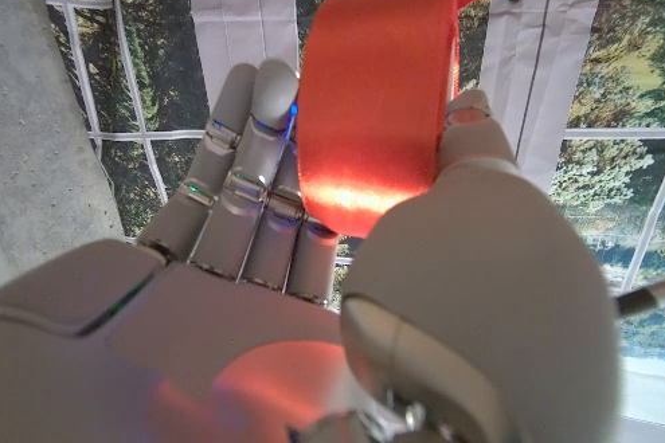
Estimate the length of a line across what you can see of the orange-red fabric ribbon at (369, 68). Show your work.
Actual size ~ 4.6 cm
Opposite edges: (306, 42), (447, 102)
Size in pixels = sqrt((447 - 306)**2 + (102 - 42)**2) = 153 px
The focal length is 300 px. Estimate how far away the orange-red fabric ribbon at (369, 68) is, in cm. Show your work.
Distance from the camera = focal length * actual size / size in pixels = 300 * 4.6 / 153 = 9.0 cm
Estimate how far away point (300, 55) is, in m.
0.422
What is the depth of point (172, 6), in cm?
43.6
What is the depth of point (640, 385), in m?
0.443
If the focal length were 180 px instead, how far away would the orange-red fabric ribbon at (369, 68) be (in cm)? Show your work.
Distance from the camera = focal length * actual size / size in pixels = 180 * 4.6 / 153 = 5.4 cm
